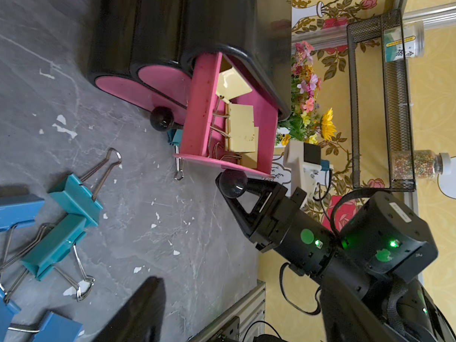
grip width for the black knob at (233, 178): 3cm
